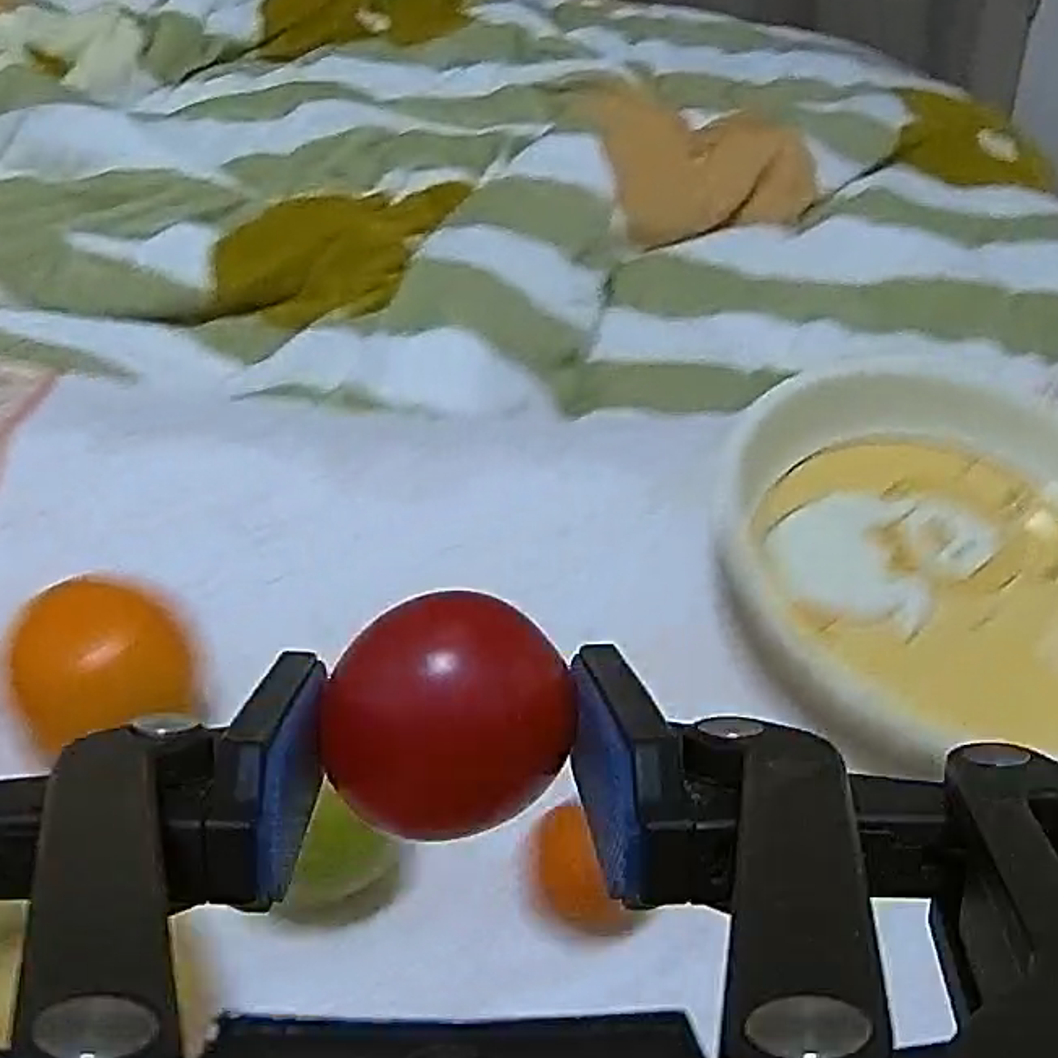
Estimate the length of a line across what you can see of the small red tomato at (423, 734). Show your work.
True size ≈ 3.0 cm
Edges: (344, 798), (544, 638)
Apparent size = √((544 − 344)² + (798 − 638)²) = 256 px
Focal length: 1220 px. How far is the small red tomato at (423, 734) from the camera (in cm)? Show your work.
Distance from the camera = focal length × true size ÷ apparent size = 1220 × 3.0 ÷ 256 = 14.3 cm
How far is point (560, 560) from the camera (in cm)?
41.7
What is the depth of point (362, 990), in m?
0.289
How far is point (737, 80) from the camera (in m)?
1.208
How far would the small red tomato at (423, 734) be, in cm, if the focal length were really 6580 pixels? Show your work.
Distance from the camera = focal length × true size ÷ apparent size = 6580 × 3.0 ÷ 256 = 77.1 cm
